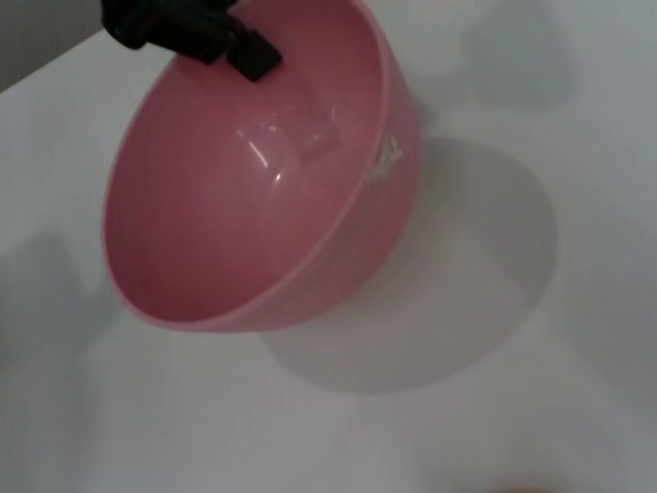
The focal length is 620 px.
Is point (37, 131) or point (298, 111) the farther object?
point (37, 131)

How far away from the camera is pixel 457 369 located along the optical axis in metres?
0.249

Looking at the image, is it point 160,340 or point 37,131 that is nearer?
point 160,340

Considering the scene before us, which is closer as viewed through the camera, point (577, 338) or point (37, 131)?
point (577, 338)

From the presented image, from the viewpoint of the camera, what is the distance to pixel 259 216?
0.305m

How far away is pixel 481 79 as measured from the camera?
1.105 ft

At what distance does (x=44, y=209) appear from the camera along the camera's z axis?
412mm

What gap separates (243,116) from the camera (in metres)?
0.304

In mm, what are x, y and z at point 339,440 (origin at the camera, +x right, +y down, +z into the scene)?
(2, 77, 250)

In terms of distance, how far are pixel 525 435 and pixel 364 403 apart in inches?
2.50

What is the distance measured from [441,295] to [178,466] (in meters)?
0.136

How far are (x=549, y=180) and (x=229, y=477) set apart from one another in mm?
191

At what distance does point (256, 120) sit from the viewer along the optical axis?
305 mm

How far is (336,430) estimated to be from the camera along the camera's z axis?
25.3cm

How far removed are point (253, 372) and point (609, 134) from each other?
0.197 metres

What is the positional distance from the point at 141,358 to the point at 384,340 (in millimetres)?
126

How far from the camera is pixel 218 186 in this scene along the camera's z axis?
30.4 centimetres

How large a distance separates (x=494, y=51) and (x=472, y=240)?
12.6 cm

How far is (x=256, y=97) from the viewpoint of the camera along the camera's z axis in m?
0.299

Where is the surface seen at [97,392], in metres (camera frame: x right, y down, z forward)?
(-0.118, 0.071, 0.309)

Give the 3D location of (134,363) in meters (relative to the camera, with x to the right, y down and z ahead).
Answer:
(-0.100, 0.057, 0.311)
